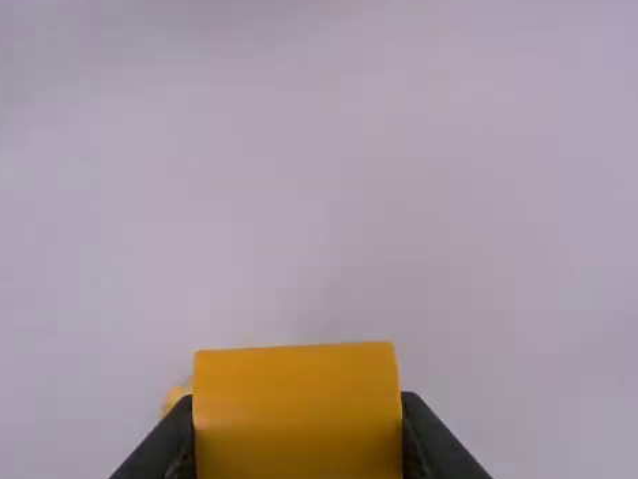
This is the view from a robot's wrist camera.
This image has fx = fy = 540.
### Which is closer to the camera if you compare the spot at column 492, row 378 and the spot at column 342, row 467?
the spot at column 342, row 467

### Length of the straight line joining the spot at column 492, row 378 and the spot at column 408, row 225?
8.6 cm

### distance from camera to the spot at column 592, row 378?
26.9 cm

